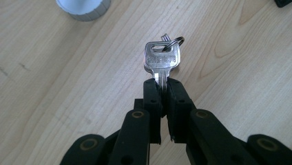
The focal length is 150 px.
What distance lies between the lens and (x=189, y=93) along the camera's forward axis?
0.163 metres

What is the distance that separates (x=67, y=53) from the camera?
0.171 meters

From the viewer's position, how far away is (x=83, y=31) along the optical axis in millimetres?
169

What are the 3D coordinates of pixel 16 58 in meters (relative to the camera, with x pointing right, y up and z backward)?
(-0.153, 0.028, -0.175)

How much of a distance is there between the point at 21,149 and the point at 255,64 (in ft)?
0.923

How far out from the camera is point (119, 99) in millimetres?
168

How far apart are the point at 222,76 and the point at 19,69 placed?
0.232 meters

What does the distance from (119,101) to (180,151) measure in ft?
0.284

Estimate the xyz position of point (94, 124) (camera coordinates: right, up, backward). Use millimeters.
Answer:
(-59, -47, -170)

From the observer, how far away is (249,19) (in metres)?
0.158

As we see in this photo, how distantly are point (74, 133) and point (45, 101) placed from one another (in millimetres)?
51

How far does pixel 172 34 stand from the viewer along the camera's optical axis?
16.3 centimetres

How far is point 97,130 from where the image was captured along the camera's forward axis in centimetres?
16.9

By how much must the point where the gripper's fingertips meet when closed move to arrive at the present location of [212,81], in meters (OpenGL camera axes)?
(0.062, 0.009, -0.047)

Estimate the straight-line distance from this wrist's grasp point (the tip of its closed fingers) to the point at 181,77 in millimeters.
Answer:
59

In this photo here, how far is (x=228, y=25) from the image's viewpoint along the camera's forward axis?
0.159 meters

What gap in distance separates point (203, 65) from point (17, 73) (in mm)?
214

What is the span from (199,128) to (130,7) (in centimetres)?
15.1

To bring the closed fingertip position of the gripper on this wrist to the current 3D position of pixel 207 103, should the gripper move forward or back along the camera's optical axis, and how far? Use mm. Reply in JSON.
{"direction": "forward", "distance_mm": 48}

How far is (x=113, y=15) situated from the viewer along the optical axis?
6.58 inches

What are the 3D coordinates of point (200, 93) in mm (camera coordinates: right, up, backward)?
(59, -11, -162)

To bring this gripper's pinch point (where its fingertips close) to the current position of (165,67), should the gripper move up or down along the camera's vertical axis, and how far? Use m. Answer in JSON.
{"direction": "up", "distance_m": 0.018}
